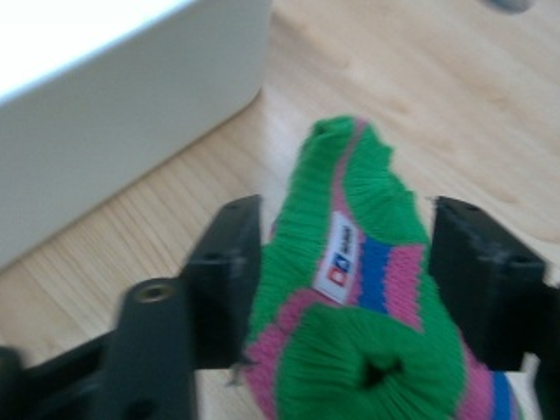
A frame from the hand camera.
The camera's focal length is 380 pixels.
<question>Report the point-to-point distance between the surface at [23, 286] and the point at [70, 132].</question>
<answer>82 mm.</answer>
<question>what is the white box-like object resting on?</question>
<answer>It's resting on a light wood-grain surface.</answer>
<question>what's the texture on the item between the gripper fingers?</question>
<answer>It has a ribbed, knitted texture.</answer>
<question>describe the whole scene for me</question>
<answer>Two black gripper fingers are on either side of a green knitted item with pink and blue stripes and a small white label. It lies on a light wood-look surface, with part of a white box-like object at the upper left. A bit of a blurry grey object shows at the top right edge.</answer>
